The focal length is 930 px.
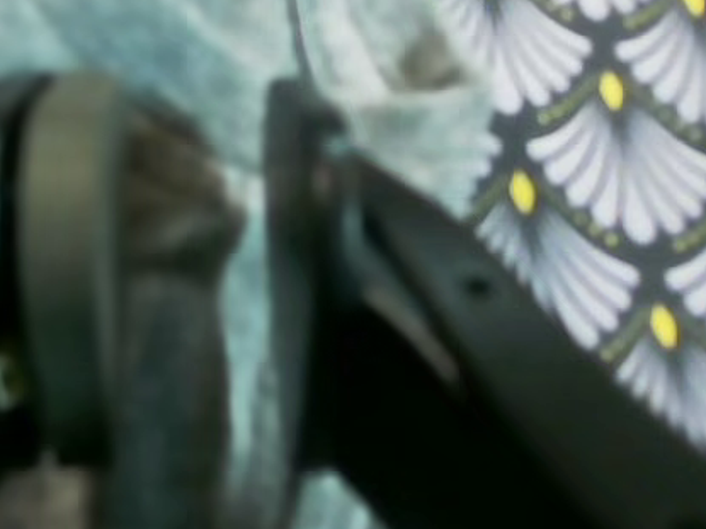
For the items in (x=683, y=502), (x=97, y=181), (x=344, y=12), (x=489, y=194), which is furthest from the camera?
(x=489, y=194)

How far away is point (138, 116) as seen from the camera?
0.109 metres

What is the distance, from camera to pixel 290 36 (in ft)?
0.387

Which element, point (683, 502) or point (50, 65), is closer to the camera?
point (683, 502)

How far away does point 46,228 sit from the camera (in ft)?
0.294

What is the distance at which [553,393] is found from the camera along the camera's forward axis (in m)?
0.073

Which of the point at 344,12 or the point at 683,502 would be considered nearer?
the point at 683,502

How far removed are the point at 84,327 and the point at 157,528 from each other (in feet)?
0.086

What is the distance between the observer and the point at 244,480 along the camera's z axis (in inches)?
4.21

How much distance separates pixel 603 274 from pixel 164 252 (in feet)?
0.252

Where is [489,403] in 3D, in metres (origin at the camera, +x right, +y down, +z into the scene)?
(0.010, 0.010, 0.073)

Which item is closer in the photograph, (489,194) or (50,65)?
(50,65)

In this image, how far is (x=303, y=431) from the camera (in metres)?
0.106

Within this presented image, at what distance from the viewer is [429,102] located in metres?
0.125

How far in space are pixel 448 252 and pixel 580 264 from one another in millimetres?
70

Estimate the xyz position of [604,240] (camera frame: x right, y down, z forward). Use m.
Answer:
(0.039, -0.004, 0.157)

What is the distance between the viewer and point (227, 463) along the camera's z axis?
107 millimetres

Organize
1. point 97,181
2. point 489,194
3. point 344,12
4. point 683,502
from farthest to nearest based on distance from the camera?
point 489,194, point 344,12, point 97,181, point 683,502

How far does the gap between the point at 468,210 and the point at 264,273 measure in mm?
50

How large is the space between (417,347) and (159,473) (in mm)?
39

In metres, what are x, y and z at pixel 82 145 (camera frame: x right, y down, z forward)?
(-0.028, -0.012, 0.093)

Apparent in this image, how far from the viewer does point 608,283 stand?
0.155m
